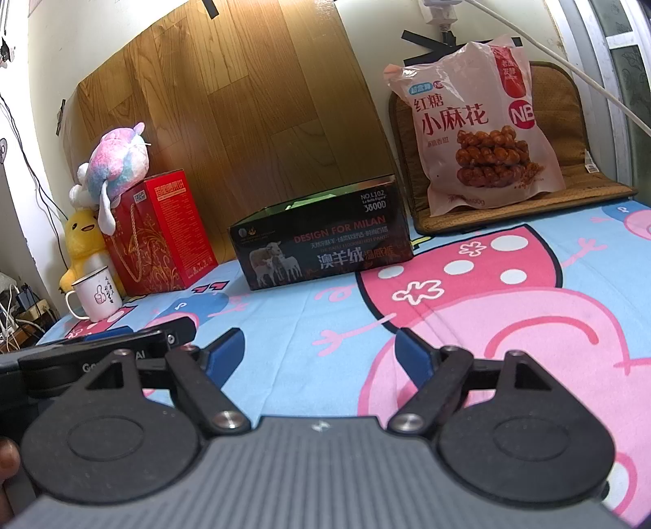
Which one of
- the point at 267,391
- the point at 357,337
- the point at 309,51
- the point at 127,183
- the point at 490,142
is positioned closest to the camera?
the point at 267,391

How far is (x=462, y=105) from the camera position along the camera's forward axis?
13.37 inches

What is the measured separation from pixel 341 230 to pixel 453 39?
0.396 meters

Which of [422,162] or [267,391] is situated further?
[422,162]

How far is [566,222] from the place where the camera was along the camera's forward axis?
25.3 centimetres

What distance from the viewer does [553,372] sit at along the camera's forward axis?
4.69 inches

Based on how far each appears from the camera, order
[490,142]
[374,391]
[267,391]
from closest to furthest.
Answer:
1. [374,391]
2. [267,391]
3. [490,142]

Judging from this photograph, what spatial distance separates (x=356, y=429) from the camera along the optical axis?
54 mm

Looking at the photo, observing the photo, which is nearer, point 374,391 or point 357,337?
point 374,391

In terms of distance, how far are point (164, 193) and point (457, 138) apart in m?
0.460

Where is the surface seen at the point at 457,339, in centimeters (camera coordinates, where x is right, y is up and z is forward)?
(8.9, -5.1, 17.6)

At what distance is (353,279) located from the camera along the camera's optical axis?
312 mm

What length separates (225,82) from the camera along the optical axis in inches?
17.79

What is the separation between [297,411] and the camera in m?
0.165

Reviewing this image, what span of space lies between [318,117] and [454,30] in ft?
0.953

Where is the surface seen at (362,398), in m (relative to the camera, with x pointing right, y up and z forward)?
(0.025, -0.078, 0.160)

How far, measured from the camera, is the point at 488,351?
0.508ft

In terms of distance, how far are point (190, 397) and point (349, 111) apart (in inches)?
18.33

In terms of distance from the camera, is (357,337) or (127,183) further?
(127,183)

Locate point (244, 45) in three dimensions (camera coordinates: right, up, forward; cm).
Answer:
(-13.0, 37.7, 42.3)

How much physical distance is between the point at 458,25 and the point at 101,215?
70.1 cm

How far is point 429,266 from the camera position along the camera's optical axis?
0.281 metres

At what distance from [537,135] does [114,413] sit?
475 mm
